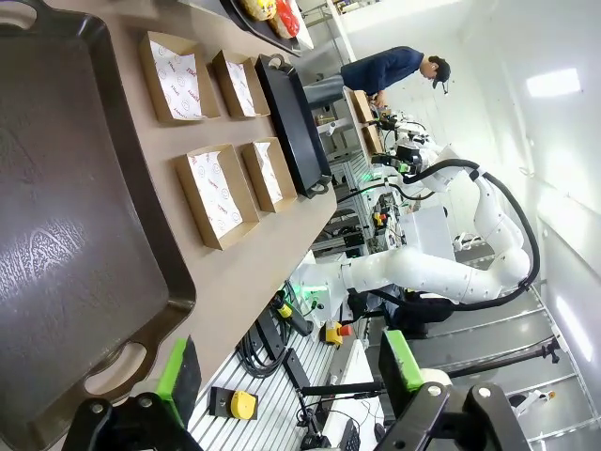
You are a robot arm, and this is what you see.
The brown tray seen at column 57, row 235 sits 0.26 metres from the camera.
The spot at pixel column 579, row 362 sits 2.57 metres from the camera.
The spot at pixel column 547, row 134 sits 2.72 metres from the camera.
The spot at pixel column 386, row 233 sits 2.82 metres from the camera.
